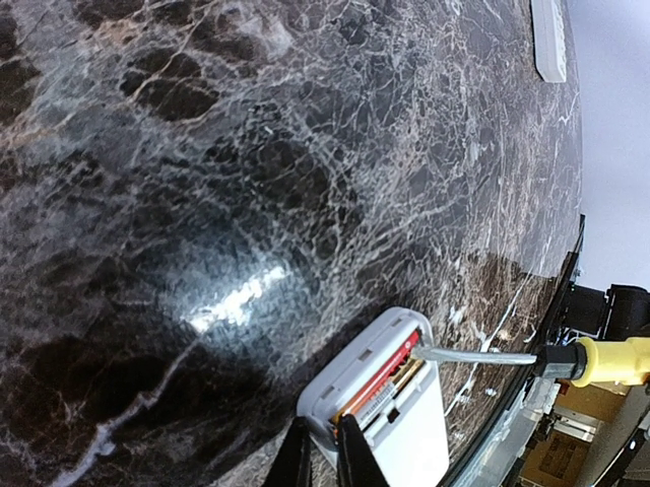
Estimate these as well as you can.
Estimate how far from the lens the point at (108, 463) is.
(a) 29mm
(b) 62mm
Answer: (b) 62mm
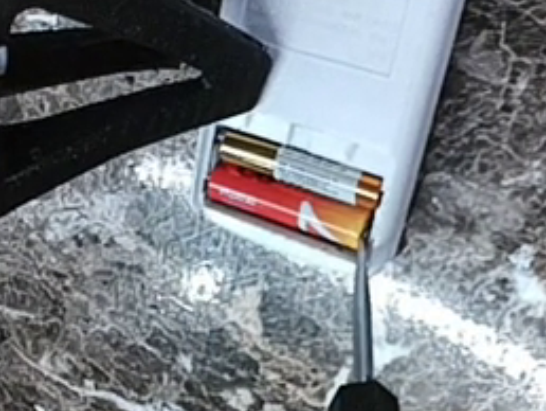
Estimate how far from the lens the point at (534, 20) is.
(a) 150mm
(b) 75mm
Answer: (a) 150mm
